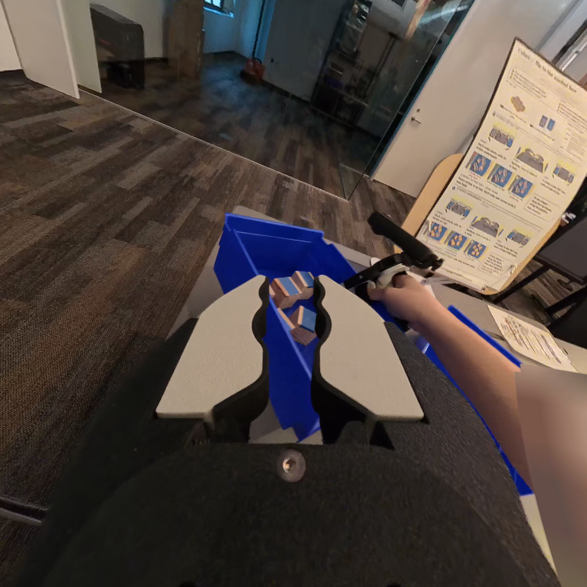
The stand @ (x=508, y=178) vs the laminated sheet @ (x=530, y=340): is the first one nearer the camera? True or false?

True.

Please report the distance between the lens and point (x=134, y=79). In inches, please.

113.3 in.

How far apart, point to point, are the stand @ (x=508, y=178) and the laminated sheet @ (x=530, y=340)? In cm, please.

61.3 cm.

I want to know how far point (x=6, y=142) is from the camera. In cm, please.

154.9 cm.

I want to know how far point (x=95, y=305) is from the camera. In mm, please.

1092 mm.

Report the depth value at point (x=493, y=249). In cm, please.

58.3 cm.

